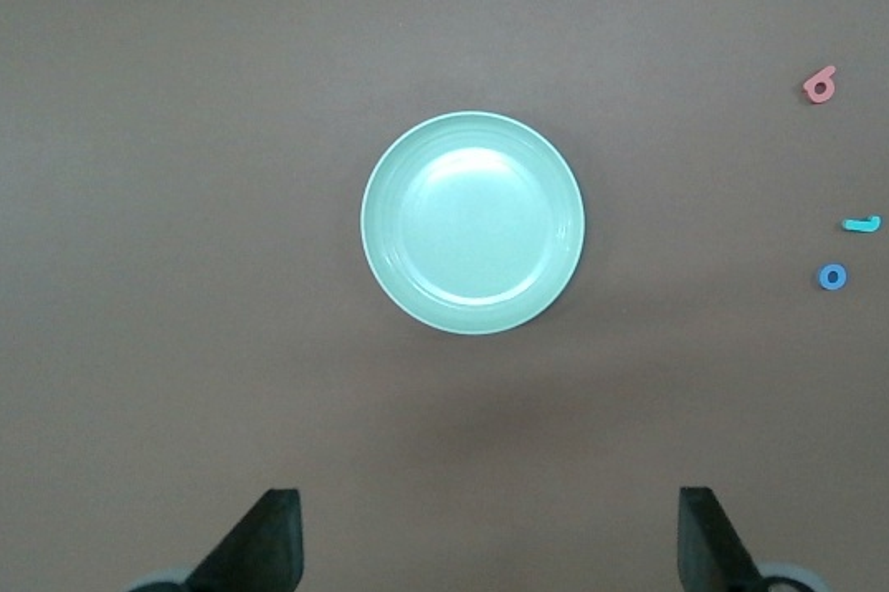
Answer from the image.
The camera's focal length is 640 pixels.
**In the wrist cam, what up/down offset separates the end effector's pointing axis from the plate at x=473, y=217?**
Roughly 6.2 cm up.

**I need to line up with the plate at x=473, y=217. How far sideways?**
Best guess: 4.4 cm to the left.

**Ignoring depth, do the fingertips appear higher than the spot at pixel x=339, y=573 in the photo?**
Yes.

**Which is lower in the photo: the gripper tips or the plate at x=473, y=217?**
In the photo, the gripper tips appear lower than the plate at x=473, y=217.

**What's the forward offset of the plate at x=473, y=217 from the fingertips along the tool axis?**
Close to 42.9 cm.

